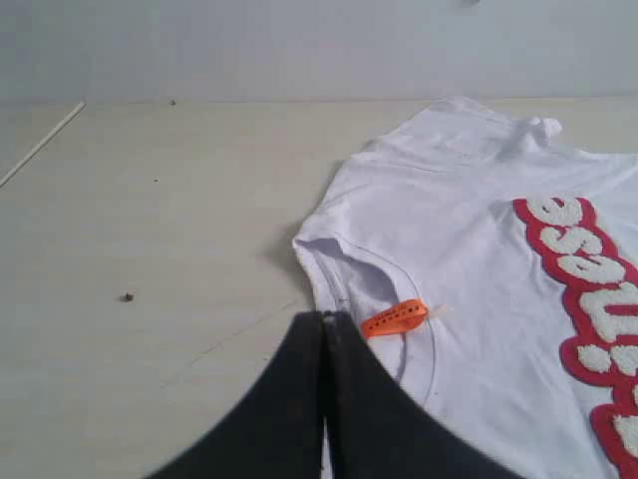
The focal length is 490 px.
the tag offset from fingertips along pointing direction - 18.2 cm
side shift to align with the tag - right: 5.1 cm
